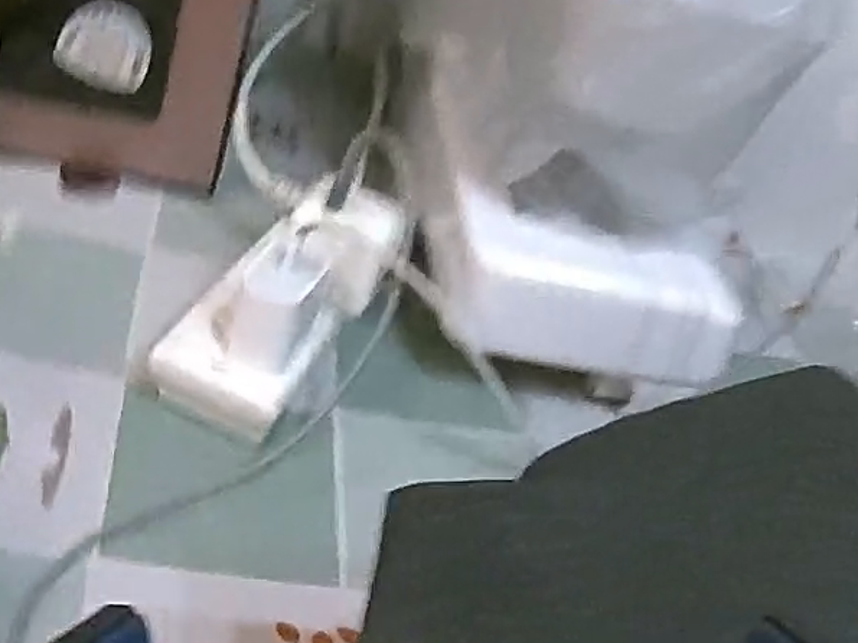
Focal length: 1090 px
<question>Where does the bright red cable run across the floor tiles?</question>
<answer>The cable running across the tiles is pale grey or white, not bright red.</answer>
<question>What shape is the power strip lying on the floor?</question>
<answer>It is a long rectangular block.</answer>
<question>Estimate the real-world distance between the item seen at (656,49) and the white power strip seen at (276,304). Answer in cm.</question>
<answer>18.8 centimetres</answer>
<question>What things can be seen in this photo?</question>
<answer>Power strip, plugs, cables, white box-like object, clear plastic, brown-framed item, dark flat shape, tiled floor</answer>
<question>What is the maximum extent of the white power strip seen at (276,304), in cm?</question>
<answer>12.7 centimetres</answer>
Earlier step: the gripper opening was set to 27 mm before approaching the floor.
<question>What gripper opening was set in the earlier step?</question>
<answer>The gripper opening was set to 27 mm.</answer>
